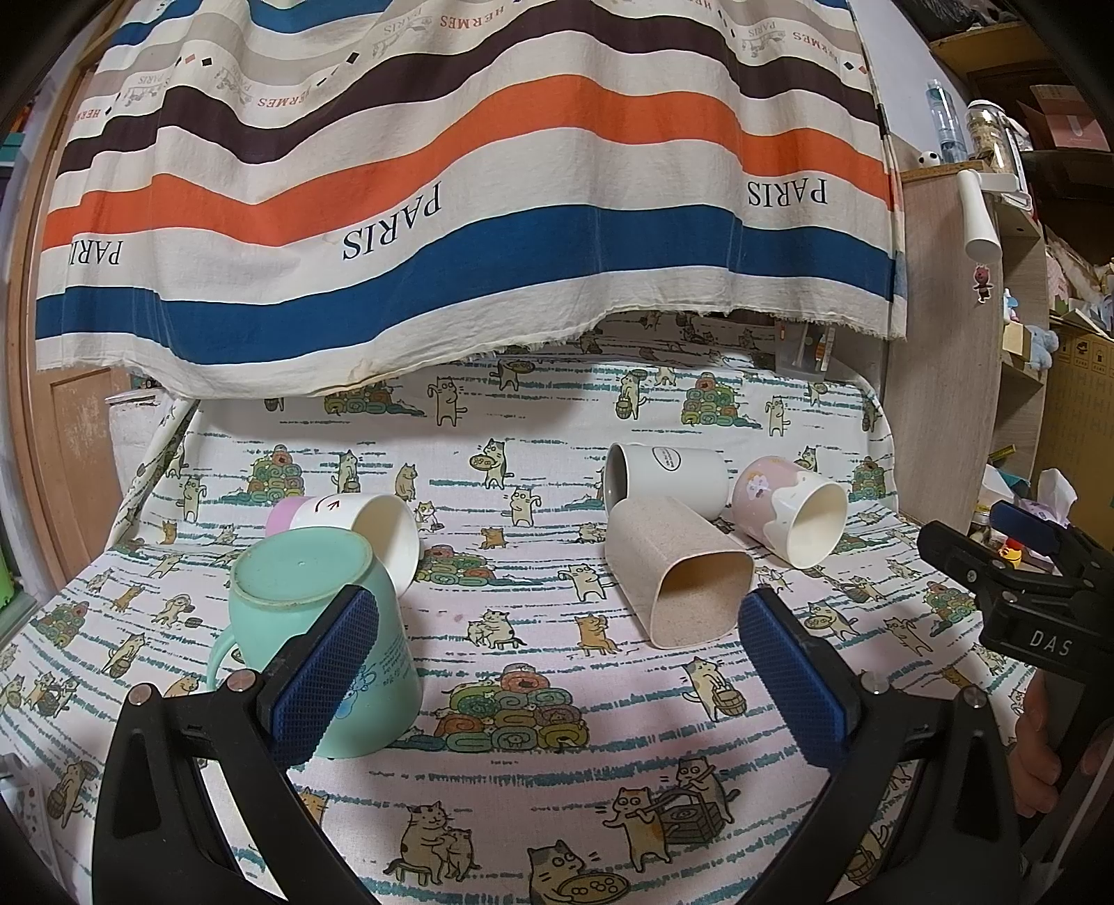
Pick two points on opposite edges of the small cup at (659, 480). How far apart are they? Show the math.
Real span ≈ 13.0 cm
Opposite edges: (603, 477), (728, 485)
Apparent span = √((728 - 603)² + (485 - 477)²) = 125 px
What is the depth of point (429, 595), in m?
0.292
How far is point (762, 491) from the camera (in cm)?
34.7
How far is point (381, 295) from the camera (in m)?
0.341
